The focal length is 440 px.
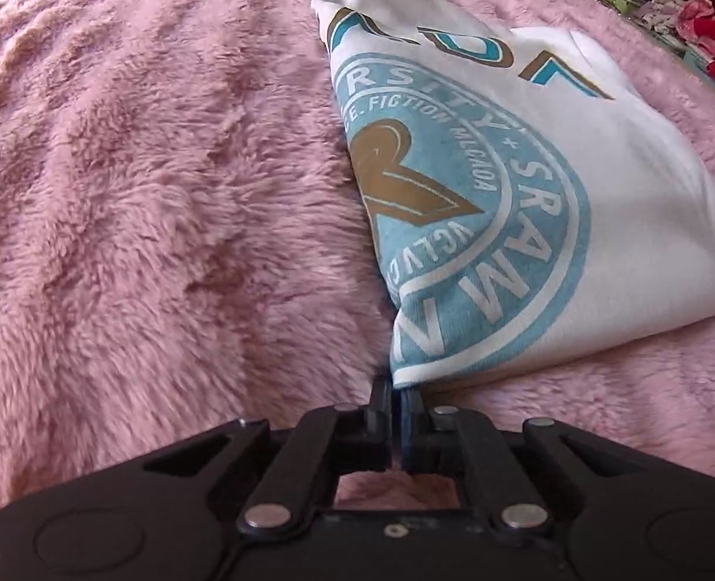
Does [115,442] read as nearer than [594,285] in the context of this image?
Yes

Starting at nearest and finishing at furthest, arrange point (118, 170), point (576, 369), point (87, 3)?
1. point (576, 369)
2. point (118, 170)
3. point (87, 3)

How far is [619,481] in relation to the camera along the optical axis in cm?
6.0

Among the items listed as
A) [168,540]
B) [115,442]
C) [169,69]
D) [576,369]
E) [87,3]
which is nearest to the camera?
[168,540]

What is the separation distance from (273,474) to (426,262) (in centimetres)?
9.6

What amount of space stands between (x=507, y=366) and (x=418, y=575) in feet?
0.34

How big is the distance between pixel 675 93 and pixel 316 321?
462mm

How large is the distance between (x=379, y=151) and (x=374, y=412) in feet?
0.39

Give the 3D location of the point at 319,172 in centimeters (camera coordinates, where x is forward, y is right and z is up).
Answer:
(20.2, -1.8, 5.6)

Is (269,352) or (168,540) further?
(269,352)

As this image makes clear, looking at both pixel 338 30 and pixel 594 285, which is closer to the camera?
pixel 594 285

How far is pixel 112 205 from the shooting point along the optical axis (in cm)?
17.3

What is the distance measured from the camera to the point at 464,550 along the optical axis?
52 mm

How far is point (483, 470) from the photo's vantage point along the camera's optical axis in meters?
0.07

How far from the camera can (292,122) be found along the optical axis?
0.737 ft

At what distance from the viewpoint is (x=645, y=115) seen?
9.65 inches

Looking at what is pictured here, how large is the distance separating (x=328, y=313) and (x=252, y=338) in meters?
0.03

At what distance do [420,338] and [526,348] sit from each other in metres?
0.04

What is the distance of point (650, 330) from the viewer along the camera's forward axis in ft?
0.52

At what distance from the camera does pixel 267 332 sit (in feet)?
0.50

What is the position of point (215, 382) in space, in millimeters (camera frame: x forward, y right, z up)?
(138, -48, -30)

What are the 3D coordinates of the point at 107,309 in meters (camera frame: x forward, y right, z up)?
(0.147, -0.096, -0.008)

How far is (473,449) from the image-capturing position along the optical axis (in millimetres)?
81
